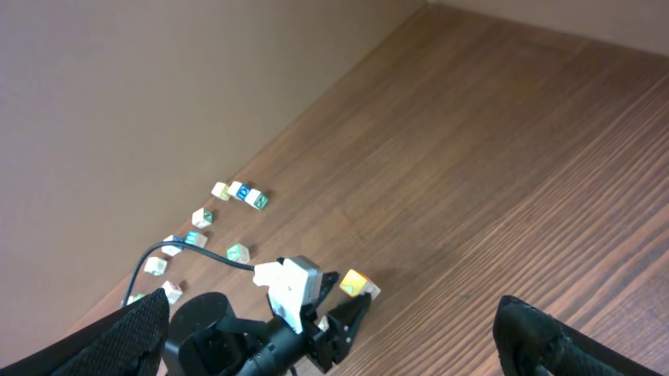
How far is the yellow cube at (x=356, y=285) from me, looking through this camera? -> about 45.2 centimetres
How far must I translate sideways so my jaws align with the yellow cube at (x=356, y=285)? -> 3.2 centimetres to the right
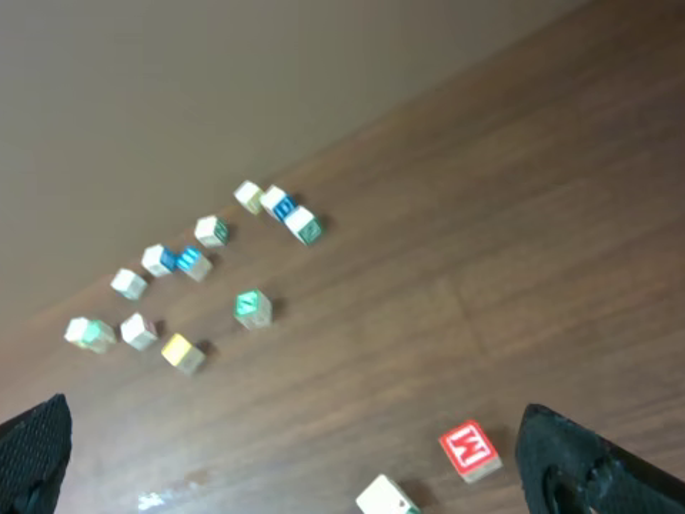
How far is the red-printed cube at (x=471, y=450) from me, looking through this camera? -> about 33.8 centimetres
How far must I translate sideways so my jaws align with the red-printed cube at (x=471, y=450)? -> 13.0 centimetres to the right
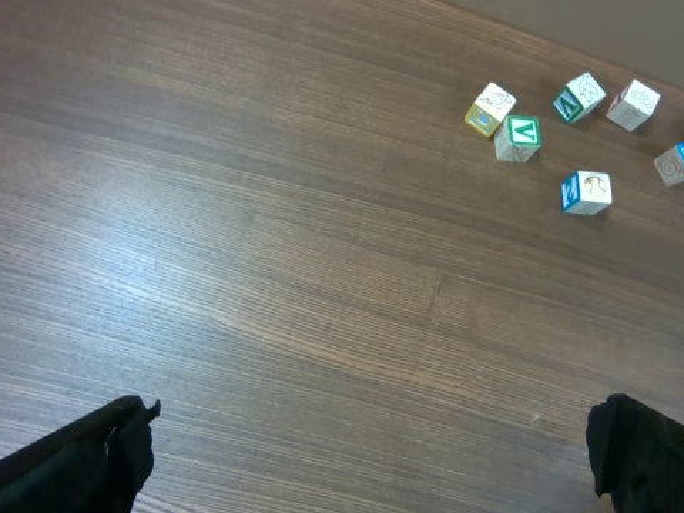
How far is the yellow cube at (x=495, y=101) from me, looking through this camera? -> about 42.3 centimetres
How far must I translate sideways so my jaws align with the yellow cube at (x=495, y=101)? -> 10.8 centimetres to the right
